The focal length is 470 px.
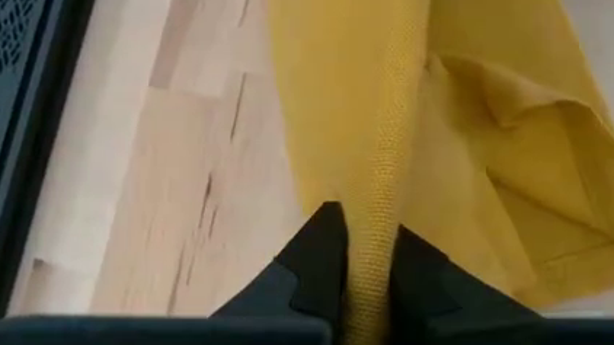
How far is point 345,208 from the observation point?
3.82 inches

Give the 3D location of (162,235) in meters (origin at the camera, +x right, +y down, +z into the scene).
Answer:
(-0.071, 0.031, 0.234)

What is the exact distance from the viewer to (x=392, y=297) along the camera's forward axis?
0.233ft

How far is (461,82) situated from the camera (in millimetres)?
189

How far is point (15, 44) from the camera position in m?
0.473

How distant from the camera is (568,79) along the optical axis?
7.09 inches

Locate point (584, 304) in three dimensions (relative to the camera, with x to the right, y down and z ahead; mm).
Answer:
(103, 49, 178)

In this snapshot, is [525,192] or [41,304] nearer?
[525,192]

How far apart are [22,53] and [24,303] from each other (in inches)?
5.33

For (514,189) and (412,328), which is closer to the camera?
(412,328)

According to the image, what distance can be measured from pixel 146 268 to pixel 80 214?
0.050m

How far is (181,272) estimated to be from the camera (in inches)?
9.00

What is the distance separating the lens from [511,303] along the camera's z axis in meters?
0.063

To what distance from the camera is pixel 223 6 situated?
239 millimetres

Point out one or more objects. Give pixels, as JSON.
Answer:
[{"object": "cloth", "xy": [387, 168]}]

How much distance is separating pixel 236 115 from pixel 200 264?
7.3 cm

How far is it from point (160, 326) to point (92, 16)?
27.3cm

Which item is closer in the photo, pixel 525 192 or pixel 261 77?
pixel 525 192
